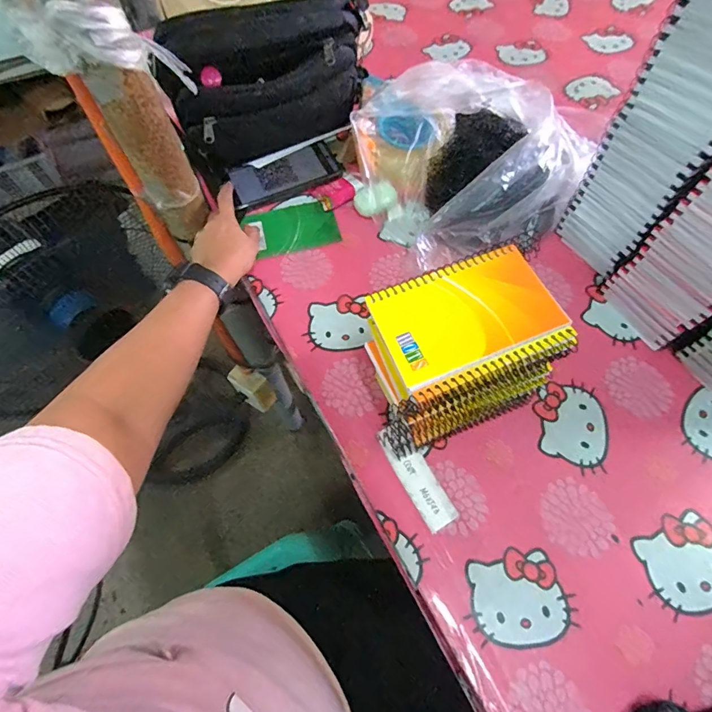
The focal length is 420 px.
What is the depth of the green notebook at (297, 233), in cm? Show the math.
Endpoints: (242, 221), (341, 239)
Real size ≈ 13.5 cm
Size in pixels = √((341 - 242)² + (239 - 221)²) = 101 px
Depth = focal length · real size / size in pixels = 420 · 13.5 / 101 = 56.1 cm
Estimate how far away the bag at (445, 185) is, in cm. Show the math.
Endpoints: (356, 148), (597, 148)
Real size ≈ 30.5 cm
Size in pixels = 597 - 356 = 241 px
Depth = focal length · real size / size in pixels = 420 · 30.5 / 241 = 53.2 cm
